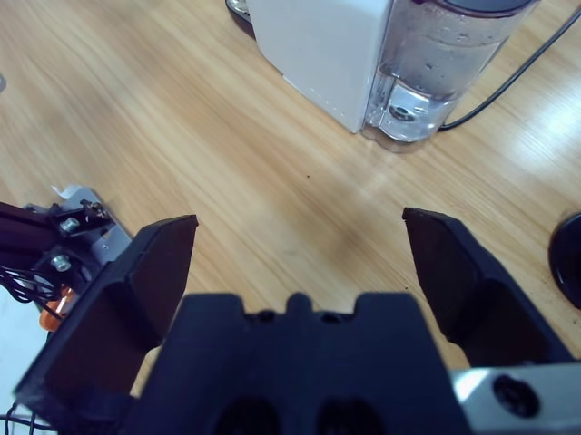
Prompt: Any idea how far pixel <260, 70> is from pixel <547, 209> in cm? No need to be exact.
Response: 37 centimeters

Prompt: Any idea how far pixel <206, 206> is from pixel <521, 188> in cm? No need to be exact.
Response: 35 centimeters

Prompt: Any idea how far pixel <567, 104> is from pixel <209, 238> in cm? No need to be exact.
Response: 45 centimeters

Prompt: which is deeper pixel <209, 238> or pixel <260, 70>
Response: Pixel <260, 70>

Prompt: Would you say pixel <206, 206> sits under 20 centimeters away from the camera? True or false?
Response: False

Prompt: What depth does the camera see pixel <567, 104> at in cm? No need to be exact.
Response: 31 centimeters

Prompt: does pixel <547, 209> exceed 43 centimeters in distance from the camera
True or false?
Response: False

